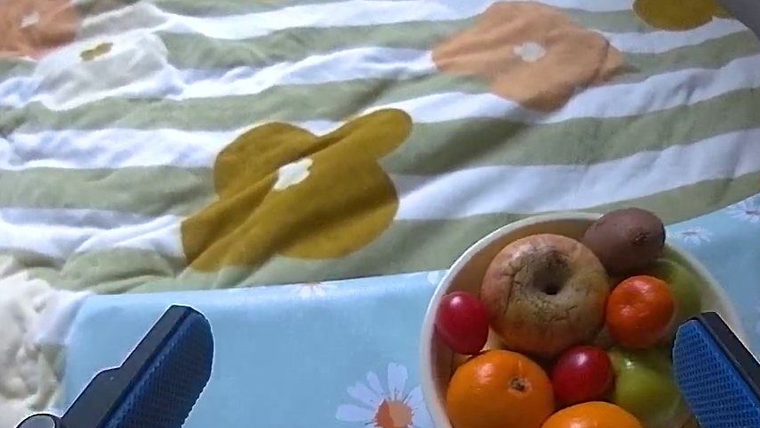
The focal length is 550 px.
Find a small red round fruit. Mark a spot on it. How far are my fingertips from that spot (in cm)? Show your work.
Where the fingertips would meet: pixel (445, 298), depth ~ 13.1 cm
Small red round fruit: pixel (461, 320), depth ~ 28.3 cm
Ahead = object depth - fingertip depth = 28.3 - 13.1 = 15.2 cm
Right of the fingertips ~ 0.8 cm
Down from the fingertips ~ 5.3 cm
Straight-line distance = sqrt(ahead**2 + right**2 + down**2) = sqrt(15.2**2 + 0.8**2 + 5.3**2) = 16.1 cm
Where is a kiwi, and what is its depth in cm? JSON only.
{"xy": [630, 239], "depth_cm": 29.7}
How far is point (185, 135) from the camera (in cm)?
68.6
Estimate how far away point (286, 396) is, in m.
0.291
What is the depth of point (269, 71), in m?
0.781
